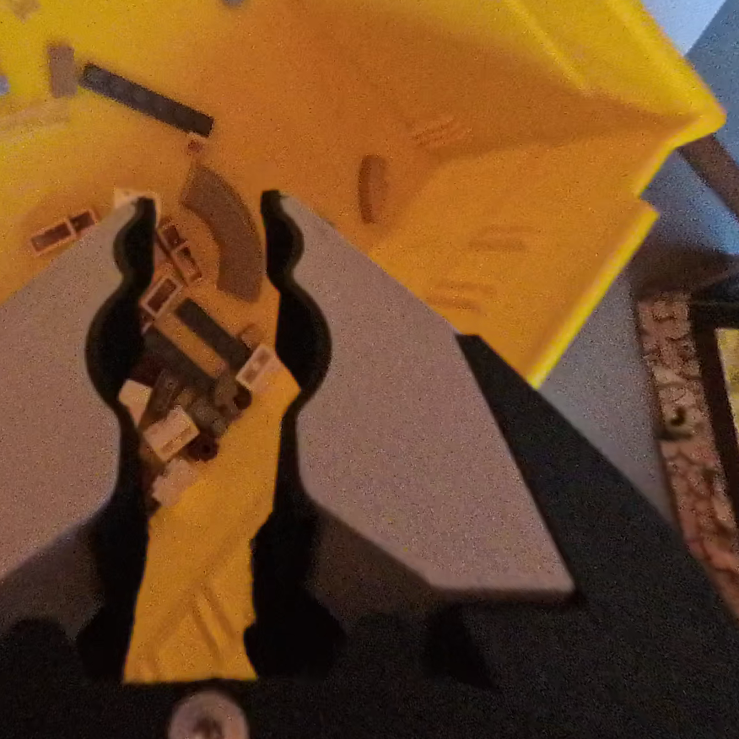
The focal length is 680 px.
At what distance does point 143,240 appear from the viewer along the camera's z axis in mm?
119

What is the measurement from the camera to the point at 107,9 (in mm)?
204

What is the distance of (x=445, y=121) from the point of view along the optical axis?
25.0 centimetres

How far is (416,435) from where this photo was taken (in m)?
0.085

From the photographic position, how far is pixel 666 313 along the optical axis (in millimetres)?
322

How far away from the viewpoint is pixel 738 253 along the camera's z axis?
1.177ft

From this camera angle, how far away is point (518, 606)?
0.235 ft
